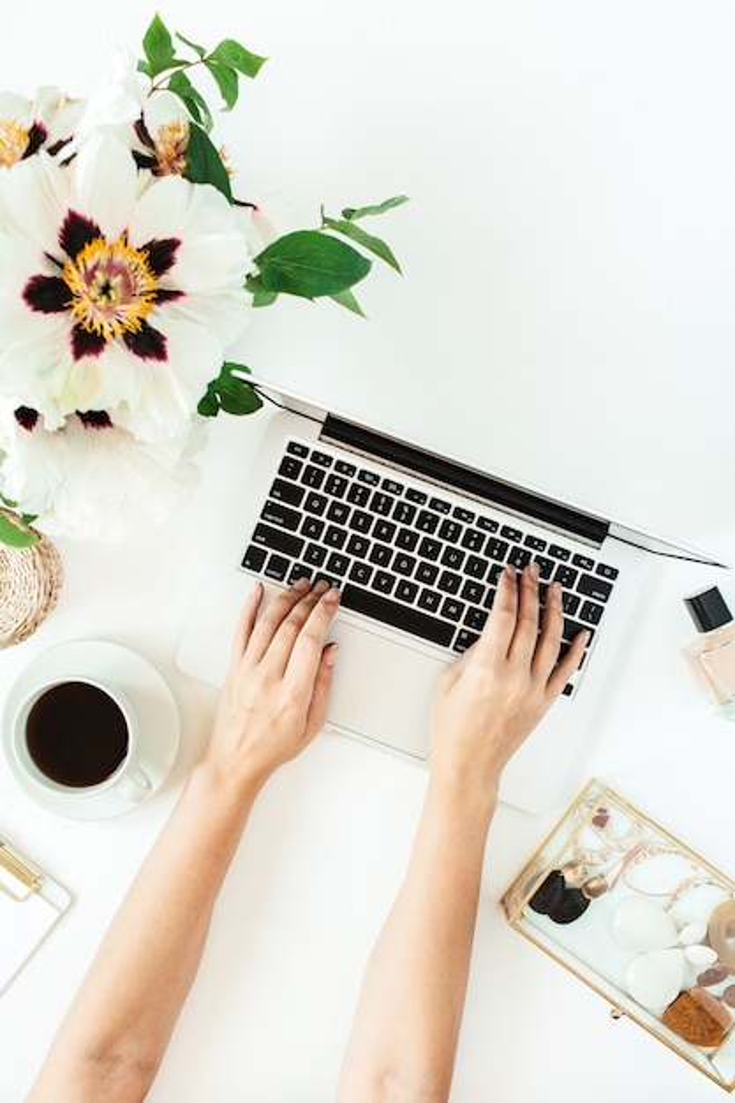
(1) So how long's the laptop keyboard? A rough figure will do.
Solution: 11 inches
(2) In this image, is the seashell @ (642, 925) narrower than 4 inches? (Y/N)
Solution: Y
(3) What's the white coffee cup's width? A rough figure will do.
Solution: 4 inches
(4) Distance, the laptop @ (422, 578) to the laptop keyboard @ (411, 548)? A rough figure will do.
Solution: 1 inch
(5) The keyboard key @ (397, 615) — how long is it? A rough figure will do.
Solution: 4 inches
